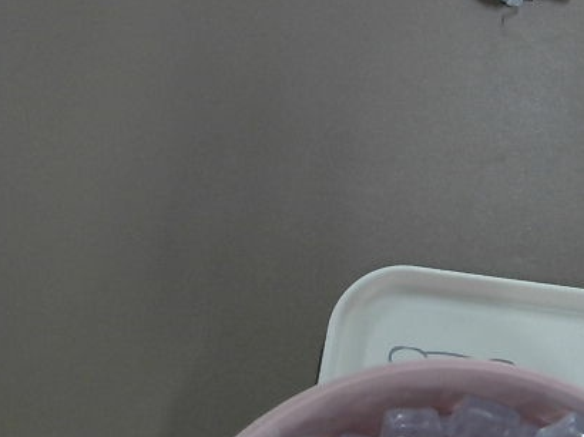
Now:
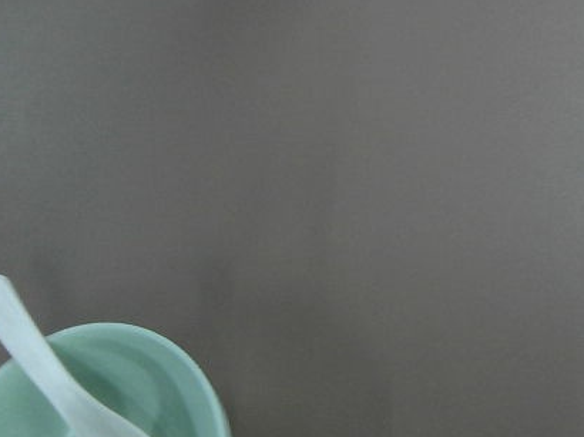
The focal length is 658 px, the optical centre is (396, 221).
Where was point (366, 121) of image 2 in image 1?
out of view
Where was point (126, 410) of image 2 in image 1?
out of view
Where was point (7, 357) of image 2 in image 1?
out of view
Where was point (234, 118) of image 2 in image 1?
out of view
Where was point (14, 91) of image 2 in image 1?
out of view
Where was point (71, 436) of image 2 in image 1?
out of view
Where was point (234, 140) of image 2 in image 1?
out of view
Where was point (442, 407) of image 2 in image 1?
out of view
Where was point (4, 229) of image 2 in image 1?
out of view
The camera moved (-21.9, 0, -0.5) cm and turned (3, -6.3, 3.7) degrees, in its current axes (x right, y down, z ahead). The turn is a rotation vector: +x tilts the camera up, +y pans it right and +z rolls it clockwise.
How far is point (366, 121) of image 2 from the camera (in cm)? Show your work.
Same point in image 1: out of view, so can't triangulate
Estimated depth ~ 40.8 cm
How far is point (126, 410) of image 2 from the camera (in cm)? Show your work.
Same point in image 1: out of view, so can't triangulate
Estimated depth ~ 34.3 cm
